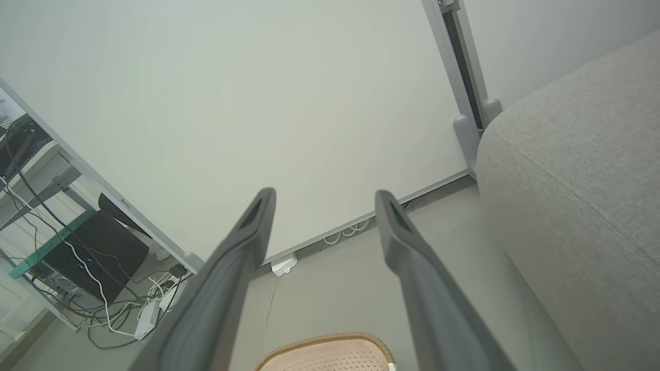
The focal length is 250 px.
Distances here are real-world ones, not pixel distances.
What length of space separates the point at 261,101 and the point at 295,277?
0.578 m

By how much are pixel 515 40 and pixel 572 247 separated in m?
0.544

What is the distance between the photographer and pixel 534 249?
0.296 m

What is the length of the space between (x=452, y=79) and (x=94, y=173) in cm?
100.4

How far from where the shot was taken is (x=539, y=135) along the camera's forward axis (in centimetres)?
29.9

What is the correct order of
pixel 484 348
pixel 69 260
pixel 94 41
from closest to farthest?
pixel 484 348 → pixel 94 41 → pixel 69 260

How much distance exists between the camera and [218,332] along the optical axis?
0.189 feet

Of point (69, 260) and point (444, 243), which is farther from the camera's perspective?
point (69, 260)

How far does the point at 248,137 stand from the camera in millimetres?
660

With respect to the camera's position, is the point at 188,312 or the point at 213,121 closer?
the point at 188,312

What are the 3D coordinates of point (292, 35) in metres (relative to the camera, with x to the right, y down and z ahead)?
(-0.077, -0.320, 0.544)

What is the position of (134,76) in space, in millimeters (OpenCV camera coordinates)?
(-455, -252, 580)

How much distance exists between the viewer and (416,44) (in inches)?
21.86

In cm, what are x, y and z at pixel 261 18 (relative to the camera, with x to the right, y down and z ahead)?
(-14.0, -34.9, 52.7)

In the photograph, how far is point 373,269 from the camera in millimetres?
716

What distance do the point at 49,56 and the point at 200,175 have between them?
1.422 feet

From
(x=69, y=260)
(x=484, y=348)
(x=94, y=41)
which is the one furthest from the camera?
(x=69, y=260)

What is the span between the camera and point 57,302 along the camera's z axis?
4.839 feet

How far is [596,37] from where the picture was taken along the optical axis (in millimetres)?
546

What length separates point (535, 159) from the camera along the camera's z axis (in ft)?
0.942

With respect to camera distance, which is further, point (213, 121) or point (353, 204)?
point (353, 204)

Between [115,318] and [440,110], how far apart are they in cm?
179.8

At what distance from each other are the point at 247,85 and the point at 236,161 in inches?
8.14
